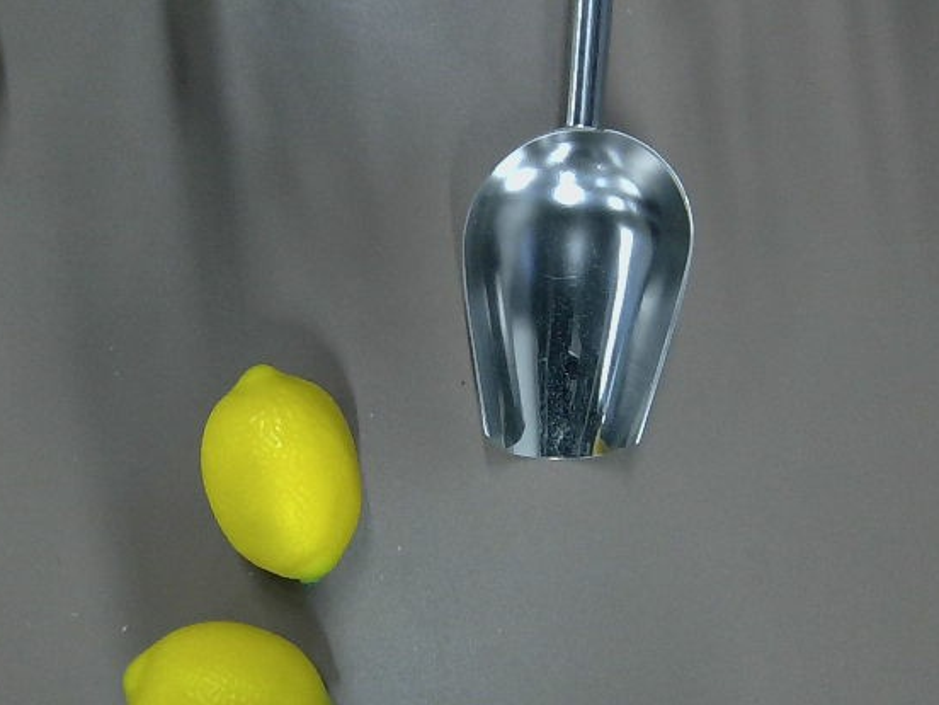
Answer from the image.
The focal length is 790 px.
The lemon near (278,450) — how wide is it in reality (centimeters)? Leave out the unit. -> 6.9
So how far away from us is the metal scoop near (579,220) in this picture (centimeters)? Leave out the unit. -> 32.8
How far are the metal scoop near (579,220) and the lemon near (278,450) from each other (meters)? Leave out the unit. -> 0.155
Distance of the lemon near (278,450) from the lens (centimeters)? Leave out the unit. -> 31.0
